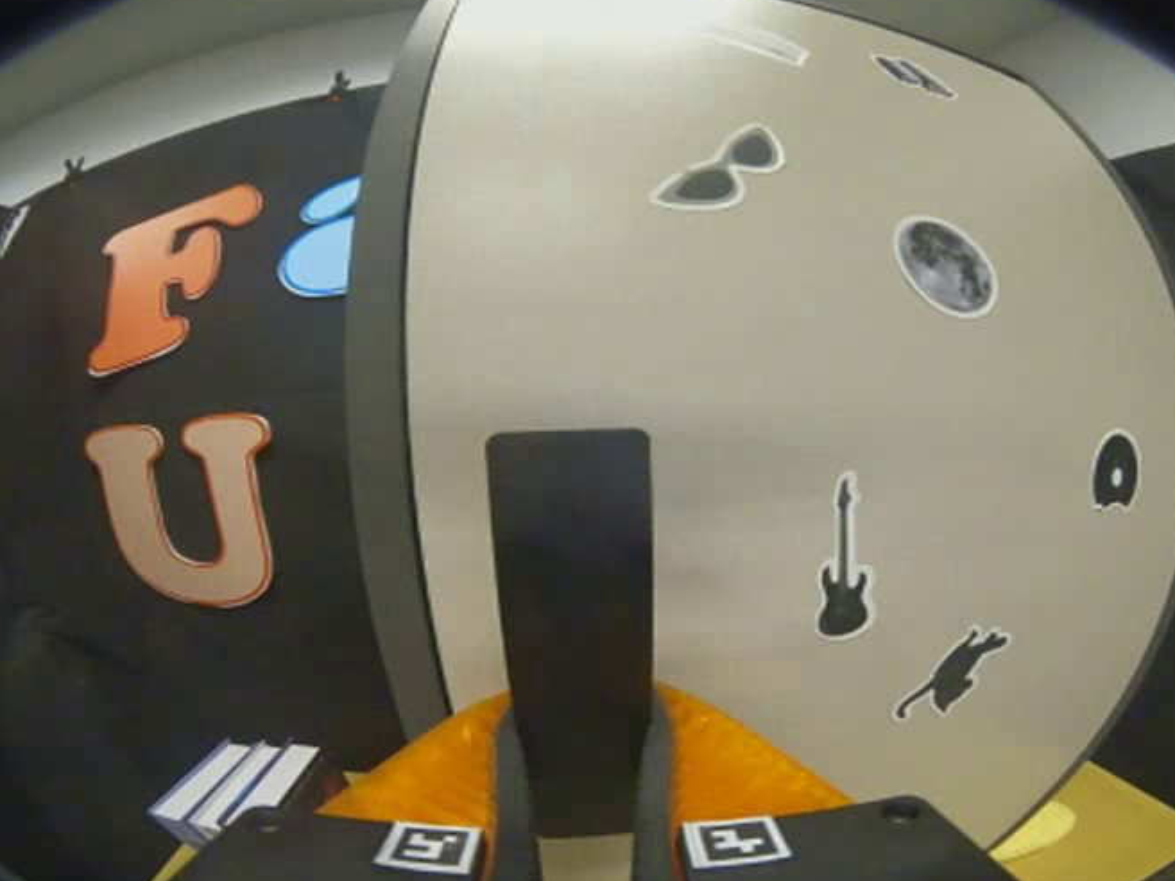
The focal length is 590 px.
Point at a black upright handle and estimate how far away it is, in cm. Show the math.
Location: (572, 581)
Edge pixels: (502, 638), (650, 632)
Size in the image = sqrt((650 - 502)**2 + (638 - 632)**2) = 148 px
Physical size ~ 3.0 cm
Depth = focal length * physical size / size in the image = 590 * 3.0 / 148 = 12.0 cm
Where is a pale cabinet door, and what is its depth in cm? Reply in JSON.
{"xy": [715, 367], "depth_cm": 15.1}
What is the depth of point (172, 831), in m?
0.32
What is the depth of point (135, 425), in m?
0.59
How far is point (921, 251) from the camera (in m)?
0.15
